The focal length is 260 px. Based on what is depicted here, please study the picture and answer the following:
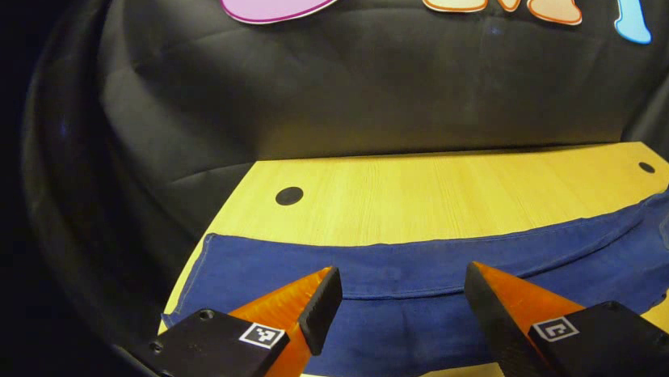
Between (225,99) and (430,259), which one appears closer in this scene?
(430,259)

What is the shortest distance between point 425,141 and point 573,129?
381mm

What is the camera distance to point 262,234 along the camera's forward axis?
1.317ft

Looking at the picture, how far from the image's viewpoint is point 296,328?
3.58 inches

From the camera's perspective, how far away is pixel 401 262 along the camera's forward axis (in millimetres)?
294

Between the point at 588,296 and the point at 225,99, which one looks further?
the point at 225,99

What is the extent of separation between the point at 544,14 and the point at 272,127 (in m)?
0.60

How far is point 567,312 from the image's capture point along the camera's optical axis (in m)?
0.06

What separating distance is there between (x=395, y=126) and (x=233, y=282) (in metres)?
0.41

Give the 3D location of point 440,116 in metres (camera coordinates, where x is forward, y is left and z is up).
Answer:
(0.438, -0.197, 0.153)

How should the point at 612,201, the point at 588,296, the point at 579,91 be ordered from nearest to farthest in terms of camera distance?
the point at 588,296
the point at 612,201
the point at 579,91

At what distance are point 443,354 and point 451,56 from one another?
1.555 feet

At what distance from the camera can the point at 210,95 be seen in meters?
0.47

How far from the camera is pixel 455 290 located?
23.9cm

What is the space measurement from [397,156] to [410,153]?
29 millimetres

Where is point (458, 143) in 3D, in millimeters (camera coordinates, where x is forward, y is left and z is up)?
(478, -253, 103)

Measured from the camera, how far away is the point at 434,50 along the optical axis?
1.126ft

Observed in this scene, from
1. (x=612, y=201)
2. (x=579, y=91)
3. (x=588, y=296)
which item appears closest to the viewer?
(x=588, y=296)

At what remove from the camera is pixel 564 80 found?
323mm

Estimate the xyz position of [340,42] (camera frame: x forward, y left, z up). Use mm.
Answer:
(356, 4, 262)

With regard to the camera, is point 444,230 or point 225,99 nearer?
point 444,230

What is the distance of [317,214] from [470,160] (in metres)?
0.32

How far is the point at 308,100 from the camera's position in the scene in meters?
0.46
